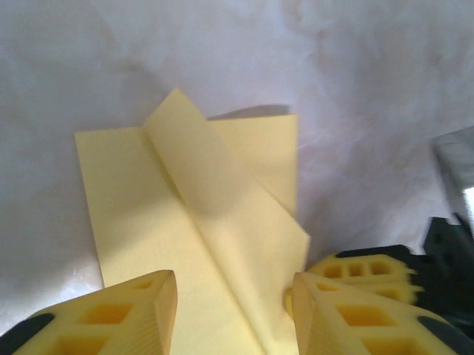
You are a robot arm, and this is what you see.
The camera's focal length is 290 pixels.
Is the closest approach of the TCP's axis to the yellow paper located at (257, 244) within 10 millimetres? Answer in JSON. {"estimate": false}
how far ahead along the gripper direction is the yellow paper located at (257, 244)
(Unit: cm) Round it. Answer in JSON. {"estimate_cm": 4}
